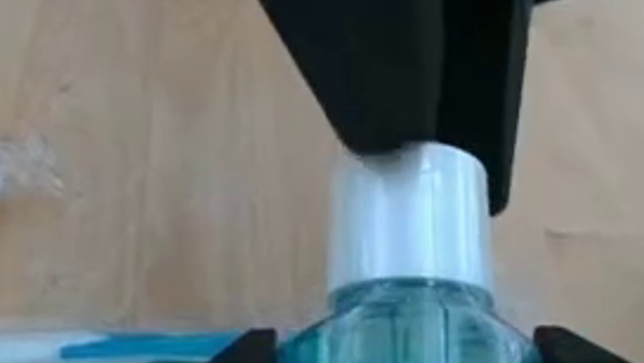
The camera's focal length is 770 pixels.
Query: Quick one: depth of the point at (x=126, y=156), in centimetres?
Result: 25.9 cm
Query: How far into the scene is the point at (x=220, y=220), counting from the camera, in centimetres?
Result: 24.5 cm
Query: Depth of the point at (x=423, y=166) from the viewer, in centimetres?
Result: 10.0 cm
Query: If I drew a straight line from the point at (x=126, y=189) to the point at (x=461, y=29), how long would it be, in centimetres?
Result: 14.2 cm
Query: Estimate how far from the lens the point at (x=126, y=189) is. Give it in centimetres.
Result: 24.7 cm
Query: The point at (x=461, y=29) and the point at (x=397, y=359): which one is nearer to the camera?
Result: The point at (x=397, y=359)
Query: What depth would a depth sensor at the camera report for the point at (x=10, y=173), in centimetres?
Result: 24.2 cm
